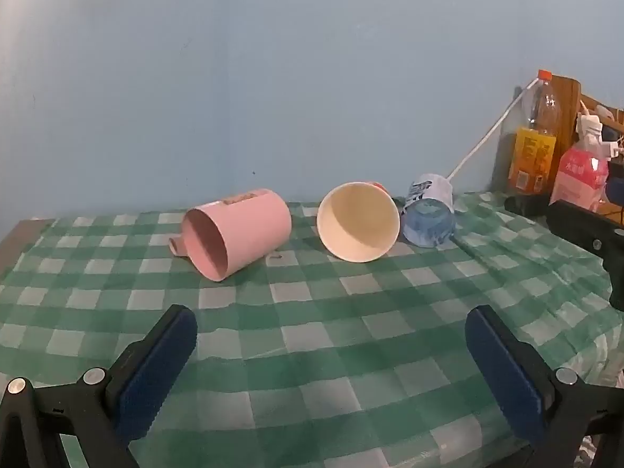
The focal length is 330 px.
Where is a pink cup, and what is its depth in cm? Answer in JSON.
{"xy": [226, 233], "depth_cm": 26.7}
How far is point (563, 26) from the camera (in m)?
0.516
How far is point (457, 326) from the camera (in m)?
0.258
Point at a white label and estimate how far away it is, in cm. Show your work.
Position in the image: (429, 186)
Opposite edges: (408, 193), (452, 193)
Apparent size = 452 − 408 = 44 px
Actual size ≈ 5.8 cm
Distance = focal length × actual size / apparent size = 330 × 5.8 / 44 = 43.5 cm
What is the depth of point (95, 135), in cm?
35.6
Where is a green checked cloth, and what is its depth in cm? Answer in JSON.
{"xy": [329, 400], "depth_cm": 18.5}
